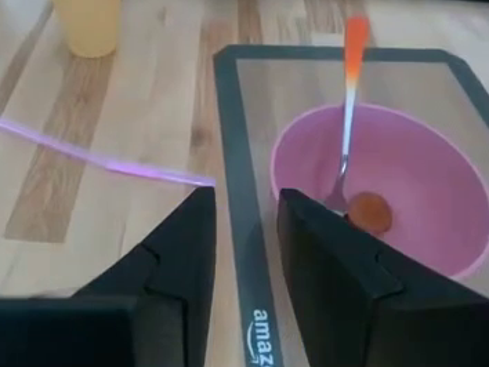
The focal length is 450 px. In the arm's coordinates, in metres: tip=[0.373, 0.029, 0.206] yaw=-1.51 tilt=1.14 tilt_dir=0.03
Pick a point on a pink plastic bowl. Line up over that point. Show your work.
Pink plastic bowl: pixel (386, 188)
Where the gripper would land: below the picture
Gap right in the picture: about 0.152 m
Gap up in the picture: about 0.160 m
Picture right, in the arm's axes = (cos(yaw), sin(yaw)) = (cos(-1.51), sin(-1.51)) = (0.061, -0.998)
Picture up, in the arm's axes = (-sin(yaw), cos(yaw)) = (0.998, 0.061)
Move = gap right * picture right + gap up * picture up = 0.152 * (0.061, -0.998) + 0.160 * (0.998, 0.061) = (0.169, -0.142) m
New position = tip + move = (0.373, 0.029) + (0.169, -0.142) = (0.542, -0.113) m
Distance to move = sqrt(0.169^2 + (-0.142)^2) = 0.221 m
Lined up before moving (within 0.02 m)? 0.221 >= 0.02, so no
